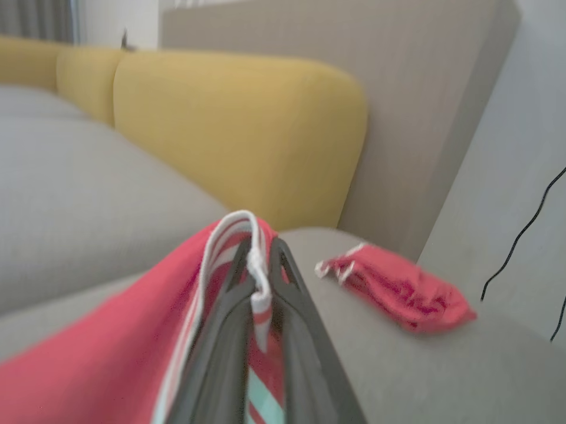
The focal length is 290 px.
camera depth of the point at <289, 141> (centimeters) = 63.0
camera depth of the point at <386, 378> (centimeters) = 27.3
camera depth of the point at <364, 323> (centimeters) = 34.1
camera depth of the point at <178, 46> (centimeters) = 140.1
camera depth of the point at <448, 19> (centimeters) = 66.2
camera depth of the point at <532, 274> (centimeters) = 78.9
